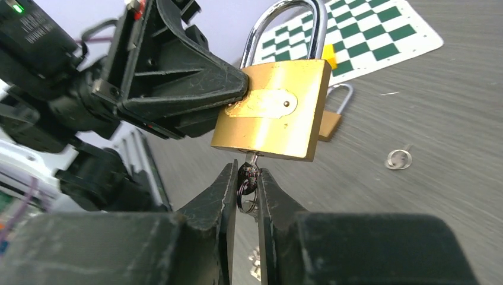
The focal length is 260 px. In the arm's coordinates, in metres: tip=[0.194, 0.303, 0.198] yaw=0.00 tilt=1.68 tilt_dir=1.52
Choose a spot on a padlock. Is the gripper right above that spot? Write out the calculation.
Padlock: pixel (267, 124)
Where the gripper would land: (247, 172)
Error right in the picture ≈ 0.022 m
Error up in the picture ≈ 0.008 m
Picture right, in the arm's axes = (cos(yaw), sin(yaw)) = (cos(0.00), sin(0.00)) = (1.000, 0.000)
Picture up, in the arm's axes = (-sin(yaw), cos(yaw)) = (0.000, 1.000)
Move = error right × picture right + error up × picture up = 0.022 × (1.000, 0.000) + 0.008 × (0.000, 1.000) = (0.022, 0.008) m
Target = tip + move = (0.194, 0.303) + (0.022, 0.008) = (0.216, 0.311) m
Length of the move = √(0.022² + 0.008²) = 0.023 m
Lined up (within 0.02 m)? 0.023 ≥ 0.02, so no
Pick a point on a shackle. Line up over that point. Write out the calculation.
Shackle: pixel (320, 12)
Where the gripper would land: (247, 172)
Error right in the picture ≈ 0.067 m
Error up in the picture ≈ 0.053 m
Picture right, in the arm's axes = (cos(yaw), sin(yaw)) = (cos(0.00), sin(0.00)) = (1.000, 0.000)
Picture up, in the arm's axes = (-sin(yaw), cos(yaw)) = (0.000, 1.000)
Move = error right × picture right + error up × picture up = 0.067 × (1.000, 0.000) + 0.053 × (0.000, 1.000) = (0.067, 0.053) m
Target = tip + move = (0.194, 0.303) + (0.067, 0.053) = (0.261, 0.356) m
Length of the move = √(0.067² + 0.053²) = 0.085 m
Lined up already (within 0.02 m)? 0.085 ≥ 0.02, so no
